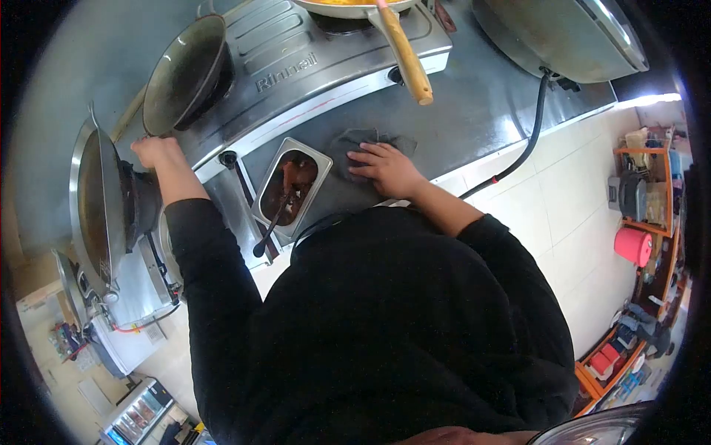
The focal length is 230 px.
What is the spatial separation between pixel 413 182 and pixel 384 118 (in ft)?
0.592

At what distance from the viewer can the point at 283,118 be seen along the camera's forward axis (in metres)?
0.422

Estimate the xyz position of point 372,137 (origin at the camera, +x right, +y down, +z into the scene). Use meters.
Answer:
(0.049, -0.184, 0.481)

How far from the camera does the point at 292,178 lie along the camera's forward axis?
0.475m

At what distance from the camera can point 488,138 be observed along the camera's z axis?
0.460 meters

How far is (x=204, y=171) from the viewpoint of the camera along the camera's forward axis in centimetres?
46.4

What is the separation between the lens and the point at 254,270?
0.554 m

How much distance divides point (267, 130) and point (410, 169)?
0.311 meters

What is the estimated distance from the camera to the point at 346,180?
0.483 m

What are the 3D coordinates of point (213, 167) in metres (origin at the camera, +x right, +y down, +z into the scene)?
(-0.342, -0.133, 0.489)

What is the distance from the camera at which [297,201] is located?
1.739ft

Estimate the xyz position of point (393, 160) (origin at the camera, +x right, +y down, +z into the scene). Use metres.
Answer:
(0.083, -0.118, 0.434)

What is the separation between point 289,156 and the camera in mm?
476

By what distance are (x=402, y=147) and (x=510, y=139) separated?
300 mm

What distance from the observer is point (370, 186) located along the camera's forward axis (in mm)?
474

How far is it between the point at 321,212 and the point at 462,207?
0.288 meters

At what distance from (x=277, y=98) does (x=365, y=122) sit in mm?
200
